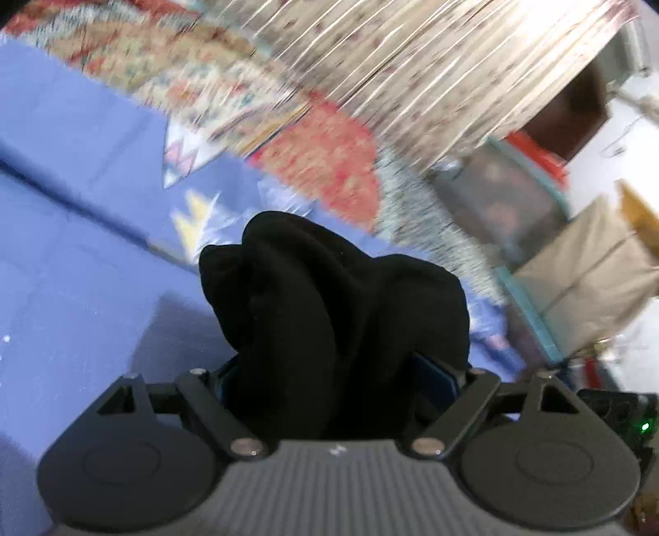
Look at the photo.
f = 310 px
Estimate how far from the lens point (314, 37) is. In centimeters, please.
79.9 cm
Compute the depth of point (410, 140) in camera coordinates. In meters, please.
1.204 m
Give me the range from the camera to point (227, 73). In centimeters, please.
36.8 cm
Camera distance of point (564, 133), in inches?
49.1 in
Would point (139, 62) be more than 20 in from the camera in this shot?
no
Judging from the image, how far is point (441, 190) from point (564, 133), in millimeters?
1015 mm
